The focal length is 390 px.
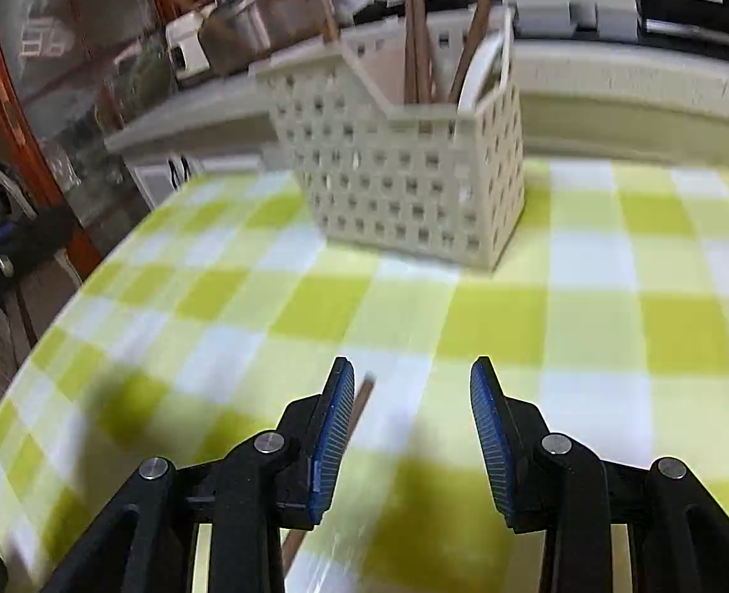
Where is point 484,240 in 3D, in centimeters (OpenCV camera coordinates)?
(6.9, -3.2, 21.5)

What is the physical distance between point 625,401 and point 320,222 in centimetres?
23.8

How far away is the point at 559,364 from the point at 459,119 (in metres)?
0.130

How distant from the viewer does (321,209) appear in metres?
0.281

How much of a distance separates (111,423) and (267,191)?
296mm

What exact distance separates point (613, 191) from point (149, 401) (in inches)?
15.18

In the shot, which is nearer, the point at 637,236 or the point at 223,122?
the point at 637,236

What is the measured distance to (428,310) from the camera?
23.0cm

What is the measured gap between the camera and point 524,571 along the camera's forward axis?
0.379 ft

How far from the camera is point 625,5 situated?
495 mm

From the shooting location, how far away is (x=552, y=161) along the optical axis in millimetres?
312

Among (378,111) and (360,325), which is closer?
(378,111)

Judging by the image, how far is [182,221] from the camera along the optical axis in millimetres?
448

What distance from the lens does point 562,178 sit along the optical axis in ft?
0.947

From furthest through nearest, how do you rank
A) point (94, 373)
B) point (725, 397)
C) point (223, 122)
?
point (223, 122)
point (94, 373)
point (725, 397)

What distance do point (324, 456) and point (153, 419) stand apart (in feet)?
0.668

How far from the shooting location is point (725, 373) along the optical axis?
0.133m

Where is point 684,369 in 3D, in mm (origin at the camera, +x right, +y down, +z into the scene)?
(159, 40, 146)

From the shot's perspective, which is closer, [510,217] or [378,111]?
[378,111]

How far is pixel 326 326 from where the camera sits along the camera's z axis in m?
0.245

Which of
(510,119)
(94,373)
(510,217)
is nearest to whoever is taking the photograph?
(510,119)

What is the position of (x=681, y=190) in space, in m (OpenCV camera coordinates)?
(0.257, -0.085, 0.234)

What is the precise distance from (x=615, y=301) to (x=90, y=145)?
4.859 ft
